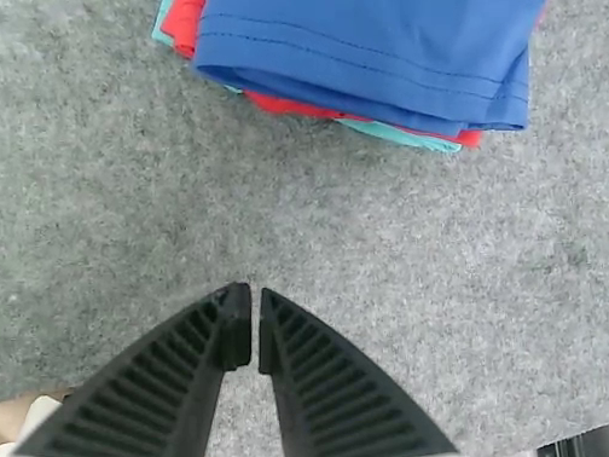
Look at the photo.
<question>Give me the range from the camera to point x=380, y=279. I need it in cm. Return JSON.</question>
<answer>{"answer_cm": 27.6}</answer>
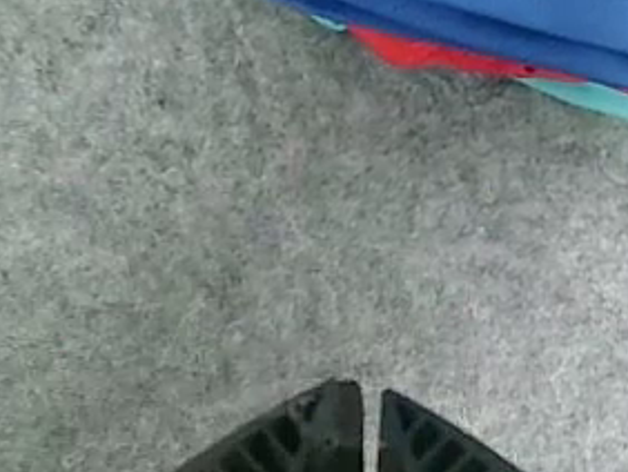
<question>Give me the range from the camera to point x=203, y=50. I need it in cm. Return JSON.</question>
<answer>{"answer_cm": 24.4}</answer>
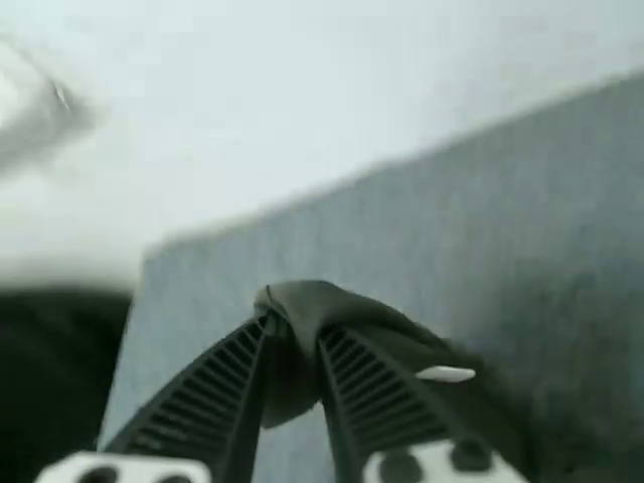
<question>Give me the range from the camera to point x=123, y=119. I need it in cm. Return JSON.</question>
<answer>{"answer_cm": 46.9}</answer>
